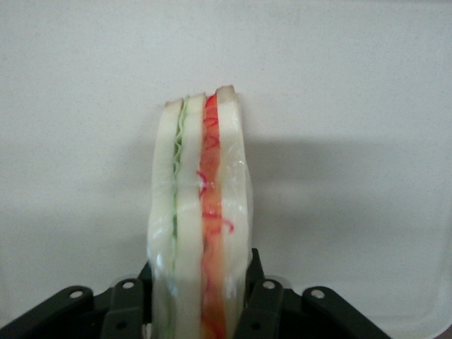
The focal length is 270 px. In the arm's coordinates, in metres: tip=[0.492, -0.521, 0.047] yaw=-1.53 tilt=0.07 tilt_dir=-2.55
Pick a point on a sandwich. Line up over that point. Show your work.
Sandwich: at (202, 212)
Going straight down, the gripper lands at: (207, 260)
Gap right in the image ~ 0.000 m
Gap up in the image ~ 0.044 m
Image right, in the arm's axes = (cos(yaw), sin(yaw)) = (cos(-1.53), sin(-1.53)) = (0.041, -0.999)
Image up, in the arm's axes = (-sin(yaw), cos(yaw)) = (0.999, 0.041)
Move = gap right * image right + gap up * image up = 0.000 * (0.041, -0.999) + 0.044 * (0.999, 0.041) = (0.044, 0.002) m
Goal = tip + move = (0.492, -0.521) + (0.044, 0.002) = (0.536, -0.519) m
Length of the move = sqrt(0.044**2 + 0.002**2) = 0.044 m
Lined up already (within 0.02 m)? 0.044 >= 0.02, so no
